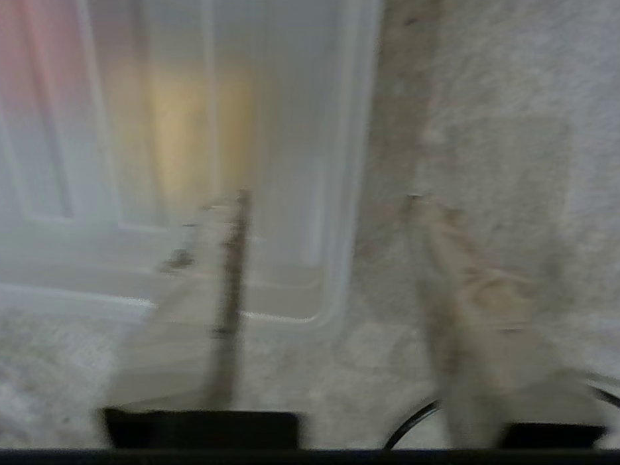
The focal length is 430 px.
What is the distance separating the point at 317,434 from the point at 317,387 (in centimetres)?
4.9

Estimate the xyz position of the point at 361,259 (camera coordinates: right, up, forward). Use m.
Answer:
(0.027, -0.015, 0.231)

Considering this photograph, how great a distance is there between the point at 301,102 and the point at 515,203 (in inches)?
4.41

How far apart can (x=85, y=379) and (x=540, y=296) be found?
30.8 cm

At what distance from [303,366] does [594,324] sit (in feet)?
0.554

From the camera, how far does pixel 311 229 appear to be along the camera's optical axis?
221mm

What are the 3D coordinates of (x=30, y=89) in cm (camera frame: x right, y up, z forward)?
(-13.7, 7.0, 20.1)

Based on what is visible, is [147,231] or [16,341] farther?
[16,341]

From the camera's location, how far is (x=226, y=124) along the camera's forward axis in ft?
0.662

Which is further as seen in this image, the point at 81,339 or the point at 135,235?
the point at 81,339

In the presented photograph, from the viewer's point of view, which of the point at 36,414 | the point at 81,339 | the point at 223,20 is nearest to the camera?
the point at 223,20

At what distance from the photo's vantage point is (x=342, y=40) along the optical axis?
17.7 centimetres

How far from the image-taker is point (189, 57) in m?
0.187

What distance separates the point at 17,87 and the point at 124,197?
72 mm

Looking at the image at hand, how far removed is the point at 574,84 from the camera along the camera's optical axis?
0.178 metres

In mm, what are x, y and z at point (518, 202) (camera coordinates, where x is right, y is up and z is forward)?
(98, 14, 206)

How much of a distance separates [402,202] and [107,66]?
6.05 inches

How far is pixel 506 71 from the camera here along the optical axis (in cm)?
17.7

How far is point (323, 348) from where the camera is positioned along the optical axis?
0.267 meters

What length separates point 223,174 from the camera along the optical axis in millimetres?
216

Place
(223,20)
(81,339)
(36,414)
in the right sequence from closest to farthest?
(223,20) < (81,339) < (36,414)

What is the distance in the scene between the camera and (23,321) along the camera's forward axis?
0.282 meters

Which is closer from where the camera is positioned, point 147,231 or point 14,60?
point 14,60
